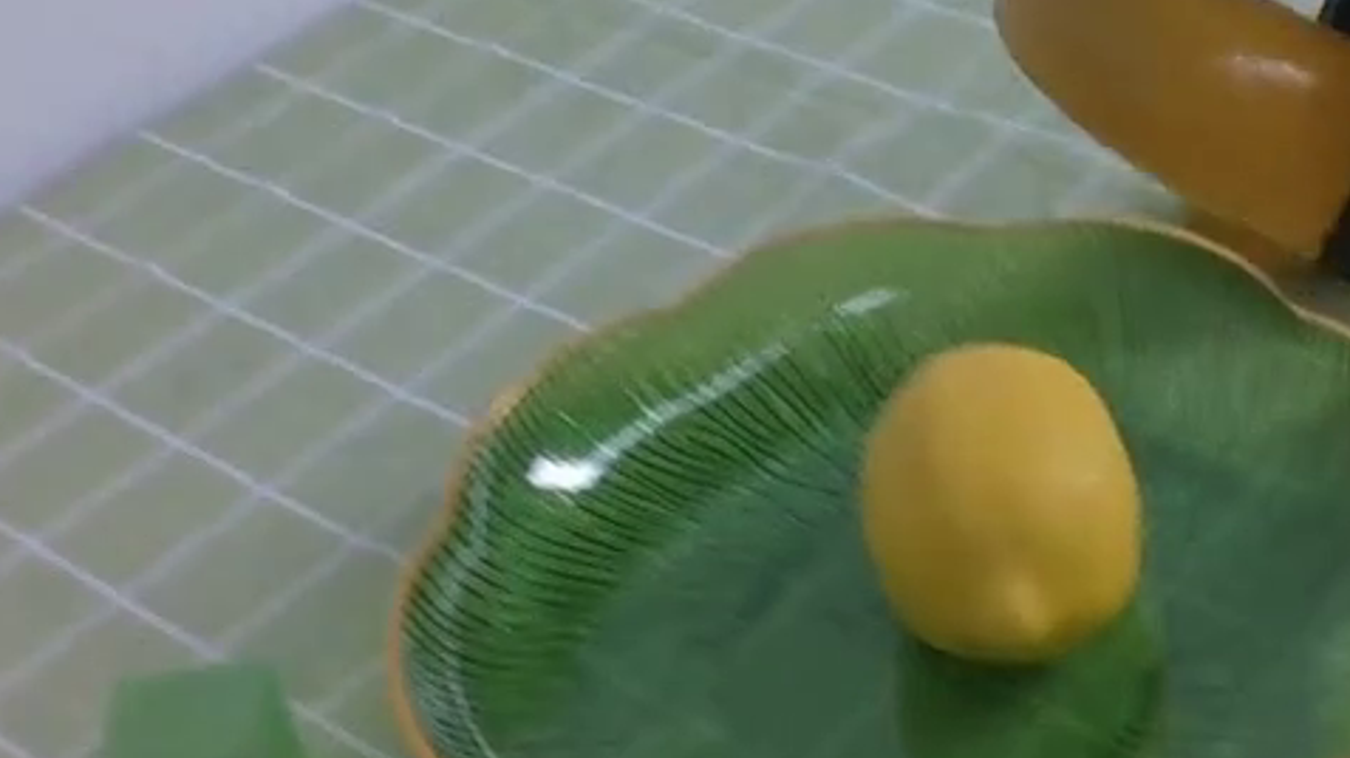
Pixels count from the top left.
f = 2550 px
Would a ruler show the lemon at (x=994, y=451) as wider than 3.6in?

nope

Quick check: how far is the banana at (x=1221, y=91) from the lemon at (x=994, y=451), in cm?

~18.1cm

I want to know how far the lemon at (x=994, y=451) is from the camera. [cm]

~56.5cm

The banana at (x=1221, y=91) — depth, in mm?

~406mm

